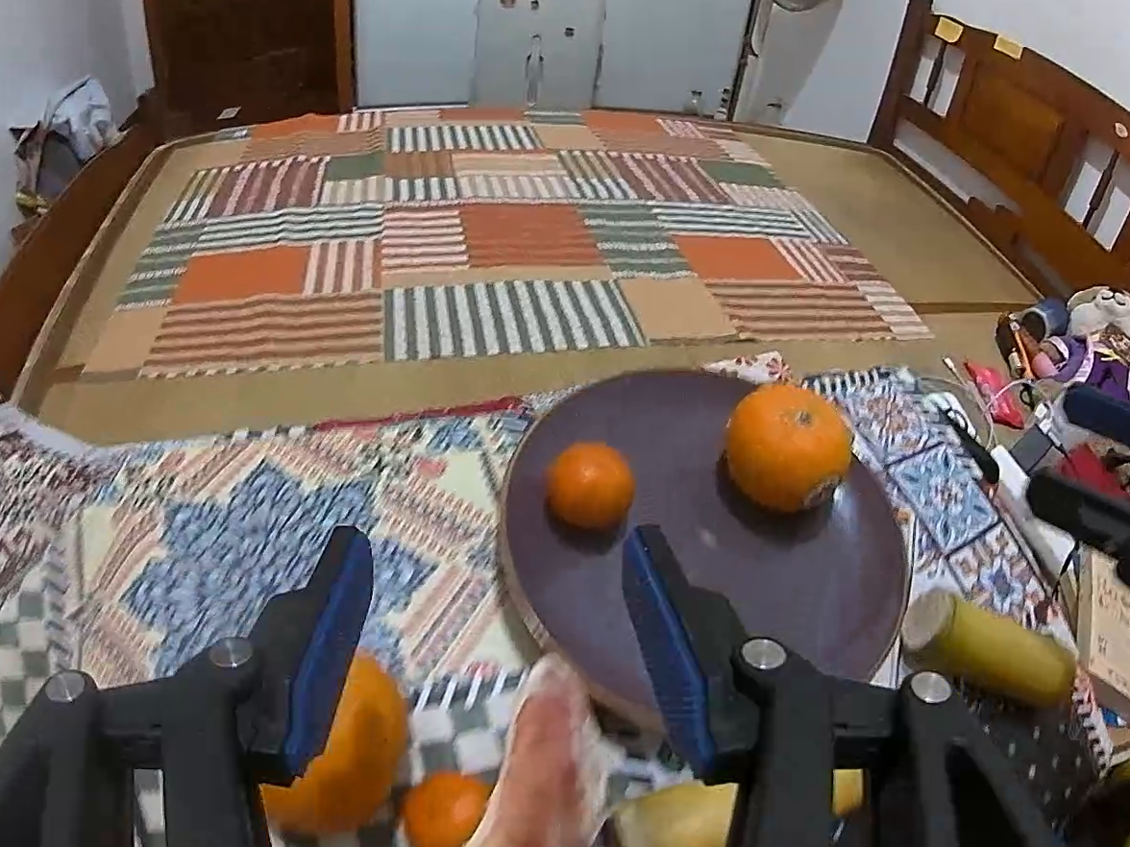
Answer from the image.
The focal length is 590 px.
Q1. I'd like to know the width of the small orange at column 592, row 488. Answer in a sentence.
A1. To grasp the small orange at column 592, row 488, the gripper must open about 3.7 centimetres.

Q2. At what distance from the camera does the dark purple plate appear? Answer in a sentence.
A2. From the lens, the dark purple plate is about 23.3 centimetres away.

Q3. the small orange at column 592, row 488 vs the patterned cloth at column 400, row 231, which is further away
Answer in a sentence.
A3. Of the pair the small orange at column 592, row 488 and the patterned cloth at column 400, row 231, the one farther out is the patterned cloth.

